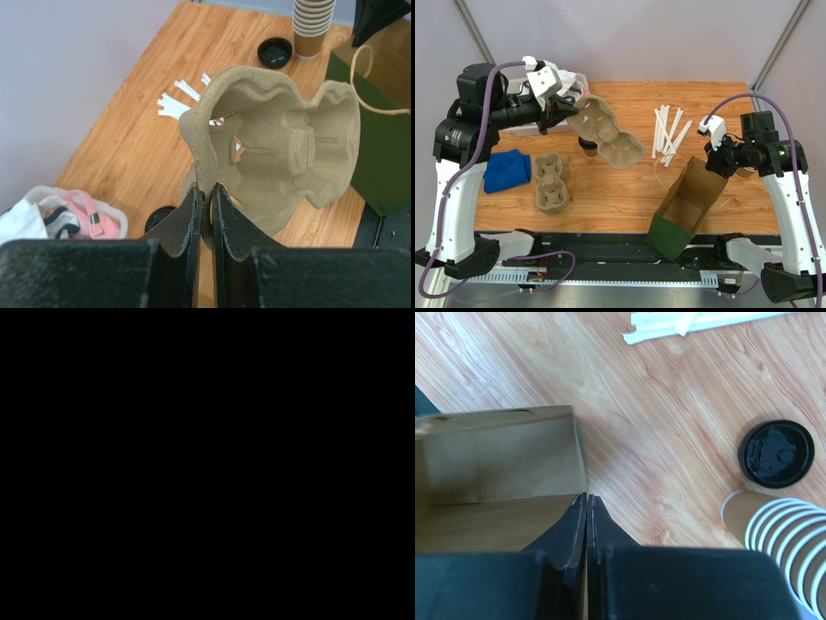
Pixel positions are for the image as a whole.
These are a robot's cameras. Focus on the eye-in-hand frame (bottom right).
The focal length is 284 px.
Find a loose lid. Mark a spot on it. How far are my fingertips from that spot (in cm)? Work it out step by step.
Where the fingertips would meet: pixel (585, 501), depth ≈ 14.9 cm
Loose lid: pixel (775, 453), depth ≈ 38.0 cm
Ahead = object depth - fingertip depth = 38.0 - 14.9 = 23.1 cm
Right of the fingertips ≈ 25.7 cm
Down from the fingertips ≈ -3.7 cm
Straight-line distance = √(ahead² + right² + down²) = √(23.1² + 25.7² + (-3.7)²) = 34.8 cm
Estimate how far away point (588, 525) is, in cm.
10.2
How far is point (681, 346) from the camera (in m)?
0.368
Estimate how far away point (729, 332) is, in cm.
36.5
